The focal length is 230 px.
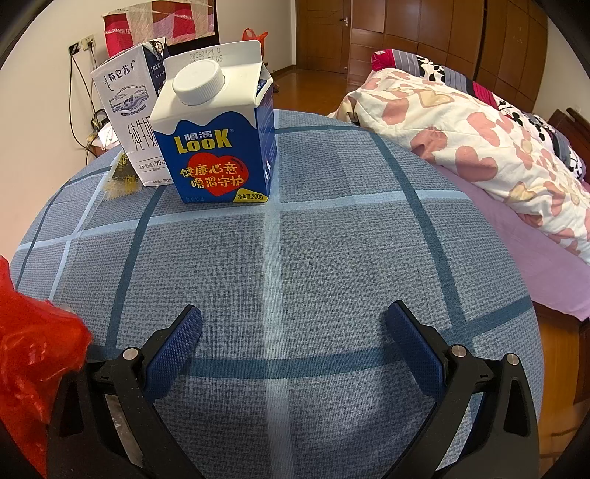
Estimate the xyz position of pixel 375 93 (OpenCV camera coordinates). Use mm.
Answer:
(208, -373, 454)

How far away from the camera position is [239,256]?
0.14 metres

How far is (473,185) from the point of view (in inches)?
15.65

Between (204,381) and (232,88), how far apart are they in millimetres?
157

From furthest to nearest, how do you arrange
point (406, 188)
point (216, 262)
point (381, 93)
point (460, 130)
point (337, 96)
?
point (337, 96) → point (381, 93) → point (460, 130) → point (406, 188) → point (216, 262)

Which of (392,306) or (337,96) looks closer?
(392,306)

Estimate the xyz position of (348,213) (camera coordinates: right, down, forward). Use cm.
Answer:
(3.8, -1.9, 14.9)

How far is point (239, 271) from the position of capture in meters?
0.13

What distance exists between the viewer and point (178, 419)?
78 millimetres

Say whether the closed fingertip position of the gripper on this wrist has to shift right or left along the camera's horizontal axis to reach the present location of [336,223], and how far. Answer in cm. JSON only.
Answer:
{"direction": "right", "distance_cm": 2.8}

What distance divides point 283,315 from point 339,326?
0.095 ft

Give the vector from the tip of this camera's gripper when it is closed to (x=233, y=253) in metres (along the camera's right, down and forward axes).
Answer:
(-0.037, -0.029, 0.007)

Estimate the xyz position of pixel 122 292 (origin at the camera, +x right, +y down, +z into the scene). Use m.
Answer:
(-0.115, 0.034, 0.121)

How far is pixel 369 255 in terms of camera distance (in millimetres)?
129

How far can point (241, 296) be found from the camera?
120mm

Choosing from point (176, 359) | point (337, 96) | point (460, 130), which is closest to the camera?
point (176, 359)

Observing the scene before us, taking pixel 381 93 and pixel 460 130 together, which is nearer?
pixel 460 130

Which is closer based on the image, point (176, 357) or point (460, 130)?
point (176, 357)

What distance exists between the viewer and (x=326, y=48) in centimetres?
247.8

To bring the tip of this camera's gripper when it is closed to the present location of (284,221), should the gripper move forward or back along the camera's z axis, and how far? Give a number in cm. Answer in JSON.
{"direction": "forward", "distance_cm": 1.9}

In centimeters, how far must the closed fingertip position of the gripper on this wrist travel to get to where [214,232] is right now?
7.0

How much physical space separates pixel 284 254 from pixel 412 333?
0.08m

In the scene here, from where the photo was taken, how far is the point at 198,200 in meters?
0.16

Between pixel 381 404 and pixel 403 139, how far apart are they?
0.49m

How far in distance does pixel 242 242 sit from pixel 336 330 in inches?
3.05

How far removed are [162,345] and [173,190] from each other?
144 millimetres

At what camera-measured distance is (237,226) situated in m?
0.15
